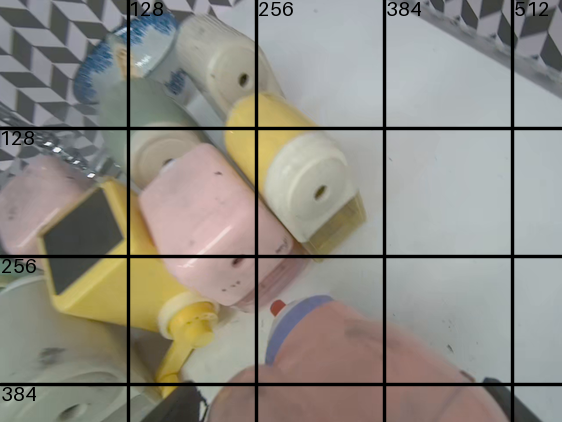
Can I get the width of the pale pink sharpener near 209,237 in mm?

Approx. 52 millimetres.

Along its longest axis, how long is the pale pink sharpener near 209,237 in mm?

Approx. 97 millimetres.

